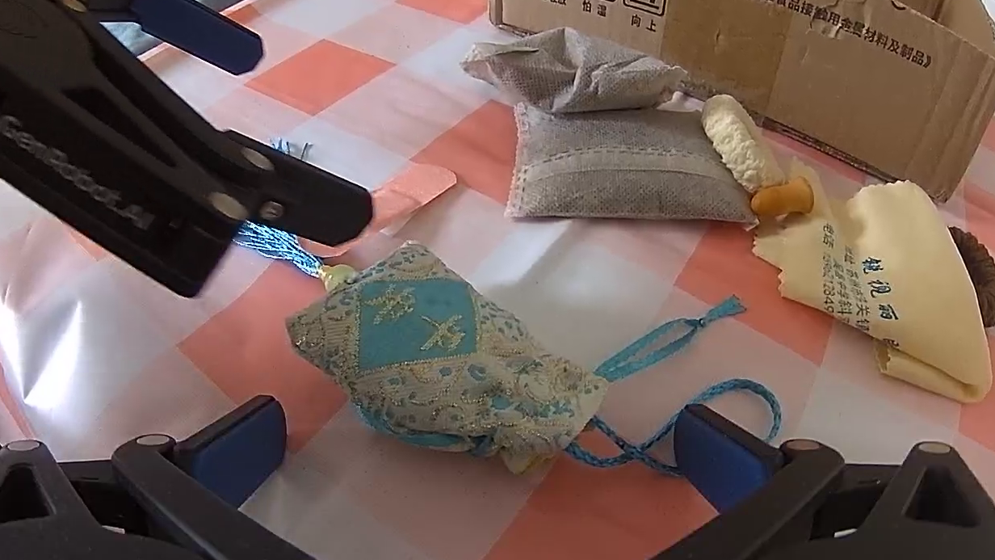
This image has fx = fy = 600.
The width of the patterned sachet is 1.6 in.
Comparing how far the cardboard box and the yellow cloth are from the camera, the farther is the cardboard box.
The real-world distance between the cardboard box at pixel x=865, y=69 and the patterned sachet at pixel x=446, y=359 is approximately 8.1 in.
